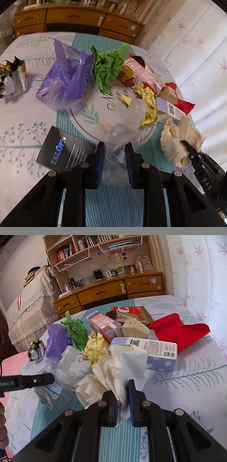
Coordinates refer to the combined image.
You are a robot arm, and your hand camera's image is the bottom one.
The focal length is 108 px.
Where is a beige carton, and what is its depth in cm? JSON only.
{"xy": [135, 329], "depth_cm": 17.8}
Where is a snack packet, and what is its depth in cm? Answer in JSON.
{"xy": [132, 312], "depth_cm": 27.4}
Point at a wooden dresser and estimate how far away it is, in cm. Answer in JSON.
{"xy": [114, 289], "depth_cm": 85.6}
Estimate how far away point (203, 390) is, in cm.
12.9
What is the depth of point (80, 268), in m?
1.03
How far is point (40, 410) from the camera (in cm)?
15.9
